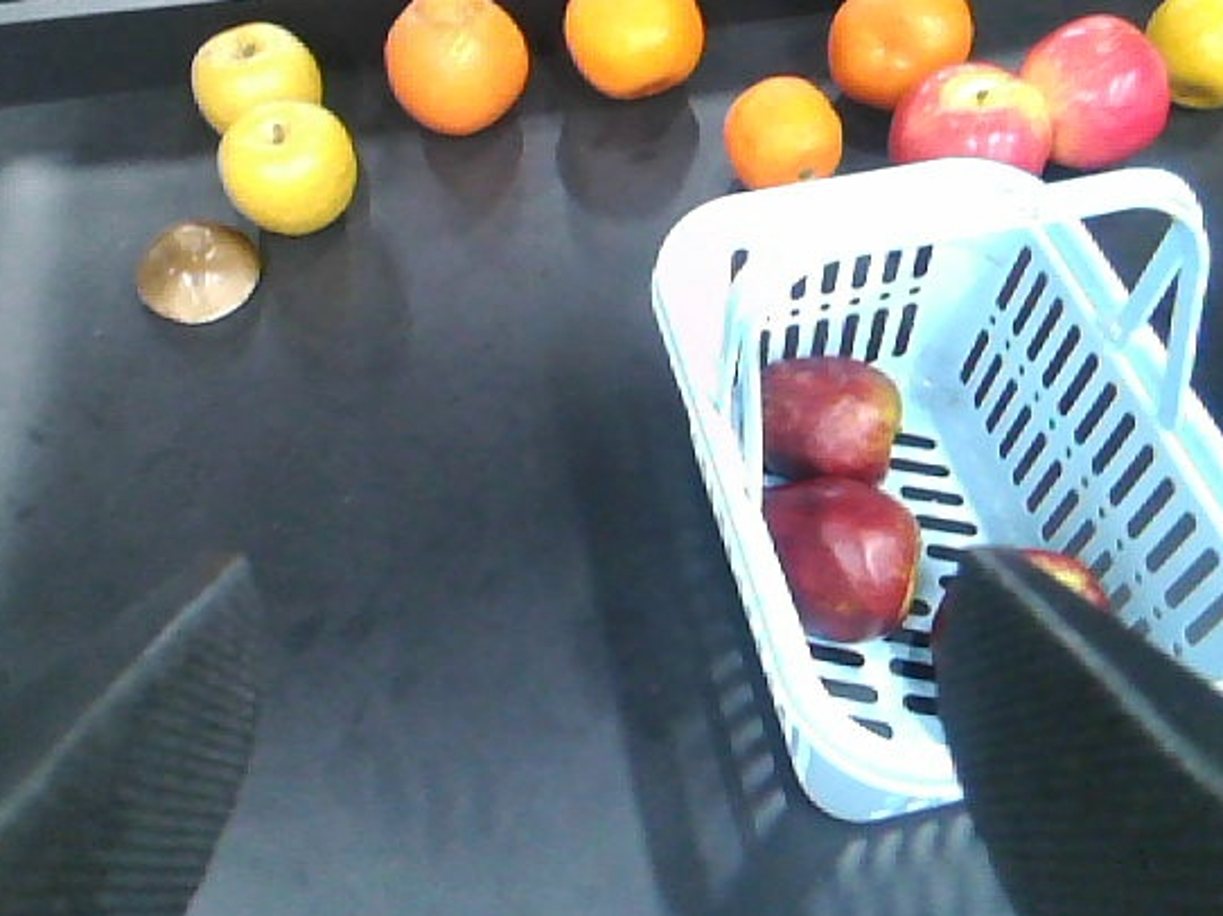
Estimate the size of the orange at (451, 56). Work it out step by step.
Actual size: about 9.2 cm
Edges: (403, 9), (507, 112)
Apparent size = sqrt((507 - 403)^2 + (112 - 9)^2) = 146 px
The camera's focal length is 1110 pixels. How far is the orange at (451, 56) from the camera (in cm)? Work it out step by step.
Depth = focal length * actual size / apparent size = 1110 * 9.2 / 146 = 69.9 cm
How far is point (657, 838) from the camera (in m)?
0.492
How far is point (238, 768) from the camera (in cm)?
10.1
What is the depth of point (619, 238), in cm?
71.0
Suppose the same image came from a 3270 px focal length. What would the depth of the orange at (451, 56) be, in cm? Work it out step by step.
Depth = focal length * actual size / apparent size = 3270 * 9.2 / 146 = 206.1 cm
